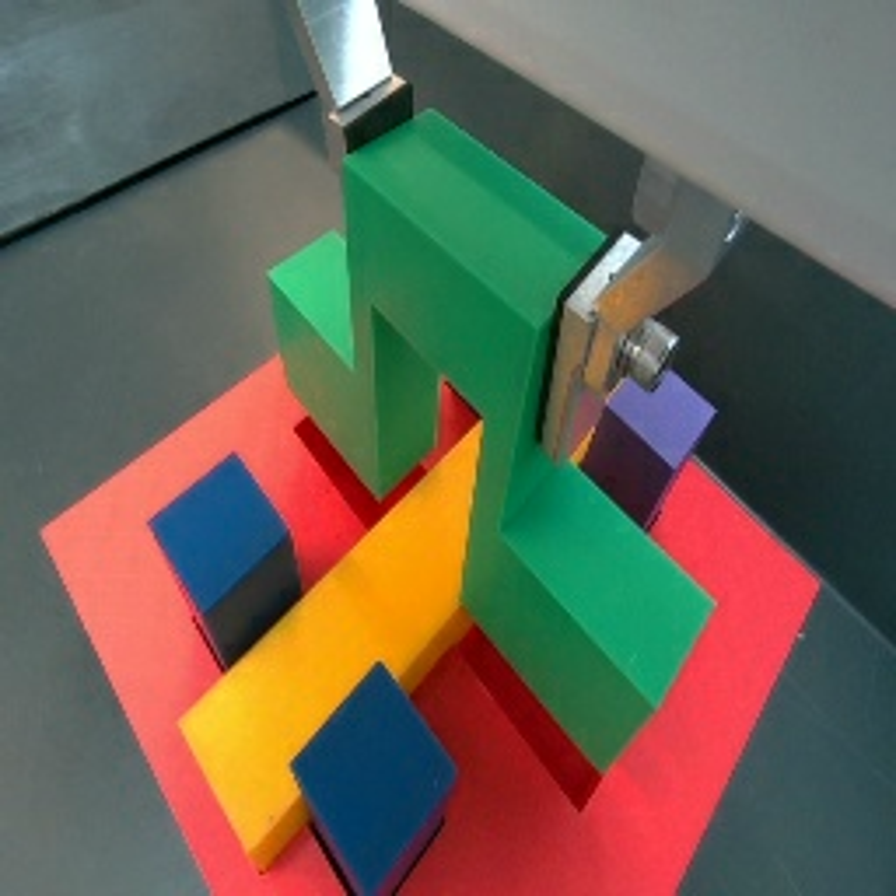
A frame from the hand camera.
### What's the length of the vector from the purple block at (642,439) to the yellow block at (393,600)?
Roughly 9.6 cm

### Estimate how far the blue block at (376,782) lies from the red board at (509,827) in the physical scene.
Roughly 7.0 cm

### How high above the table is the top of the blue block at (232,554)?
Roughly 10.8 cm

